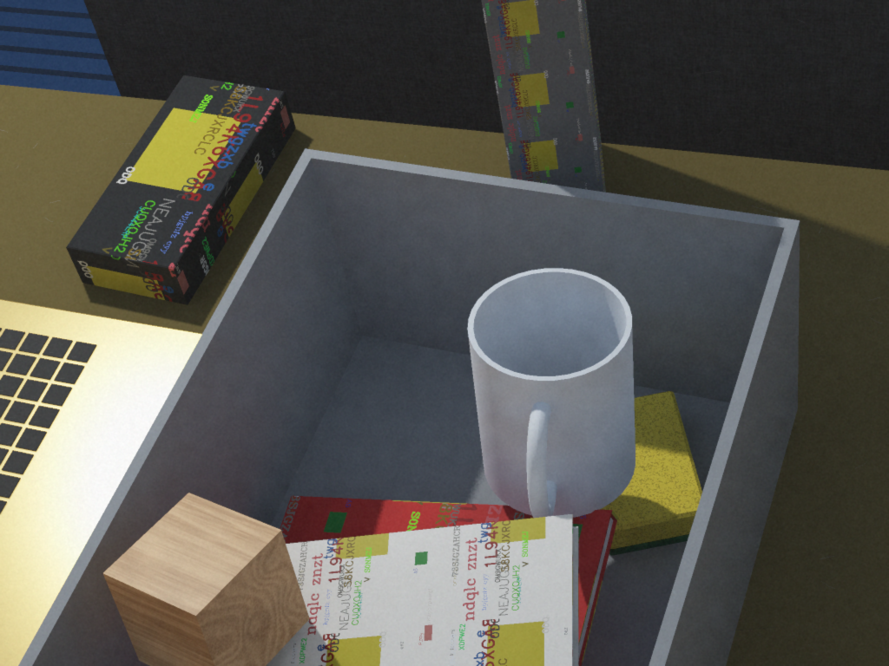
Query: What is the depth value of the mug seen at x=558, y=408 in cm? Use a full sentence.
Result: The mug seen at x=558, y=408 lies at roughly 87.7 centimetres from the camera.
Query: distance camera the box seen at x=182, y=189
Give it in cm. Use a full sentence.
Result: The box seen at x=182, y=189 appears at a camera distance of 122.3 centimetres.
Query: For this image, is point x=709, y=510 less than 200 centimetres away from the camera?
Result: yes
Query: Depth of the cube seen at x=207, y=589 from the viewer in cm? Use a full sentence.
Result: The cube seen at x=207, y=589 lies at roughly 81.0 centimetres from the camera.
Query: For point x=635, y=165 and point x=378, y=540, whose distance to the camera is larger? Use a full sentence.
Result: Of the two, point x=635, y=165 and point x=378, y=540, the farther is point x=635, y=165.
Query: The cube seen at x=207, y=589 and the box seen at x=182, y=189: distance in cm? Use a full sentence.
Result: Measured point to point, the cube seen at x=207, y=589 and the box seen at x=182, y=189 are 47.5 centimetres apart.
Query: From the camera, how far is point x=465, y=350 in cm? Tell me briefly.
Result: The camera's distance to point x=465, y=350 comes out to 112.8 centimetres.
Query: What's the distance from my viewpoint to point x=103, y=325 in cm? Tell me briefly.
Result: The camera is separated from point x=103, y=325 by 118.5 centimetres.
